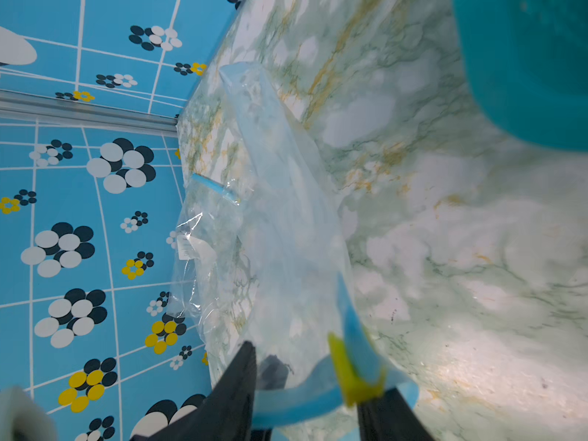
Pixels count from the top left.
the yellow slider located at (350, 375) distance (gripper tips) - 3 centimeters
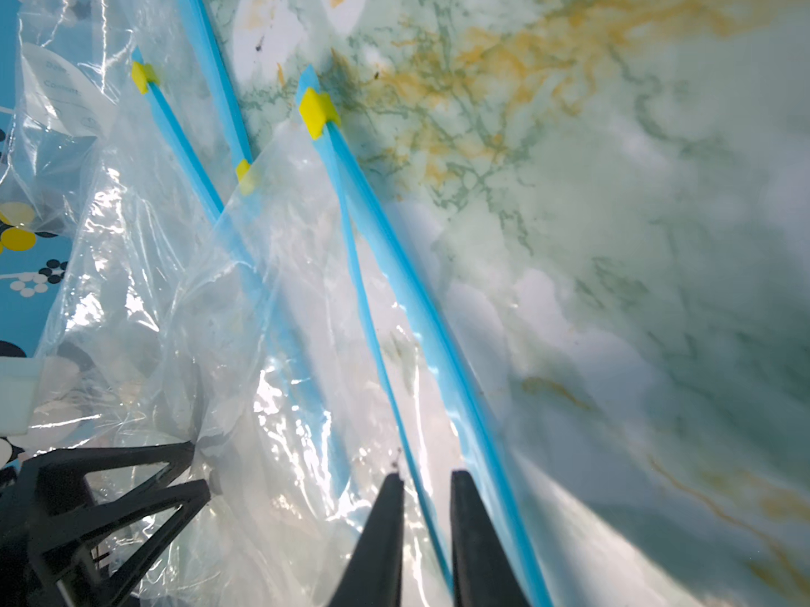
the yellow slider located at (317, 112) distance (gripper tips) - 12 centimeters
